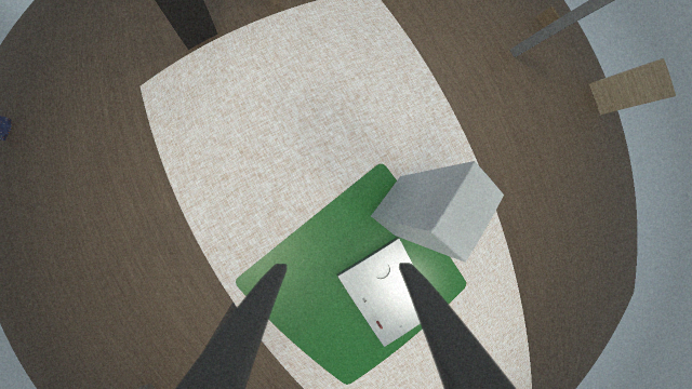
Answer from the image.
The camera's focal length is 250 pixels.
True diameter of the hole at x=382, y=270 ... 28 mm
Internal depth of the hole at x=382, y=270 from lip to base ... 6 mm
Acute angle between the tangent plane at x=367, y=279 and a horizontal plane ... 0°
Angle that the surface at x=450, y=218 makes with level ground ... 0°
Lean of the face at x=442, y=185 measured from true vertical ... 0°
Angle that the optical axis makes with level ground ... 80°
